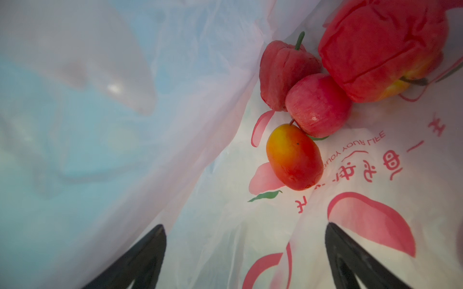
Which vertical line of a 3x3 composition grid lies farther from the red apple: left or right?
left

In OpenGL-style texture coordinates with v = 0 at the bottom of the image, which has the greater v, the red apple or the mango-like fruit at (294,156)?
the red apple

Which side of the gripper, from the camera's view, would a correct description put the mango-like fruit at (294,156) on, right or left?
right

If this image were split down the middle into two tiles, which tile would lack the red apple, left or right?
left

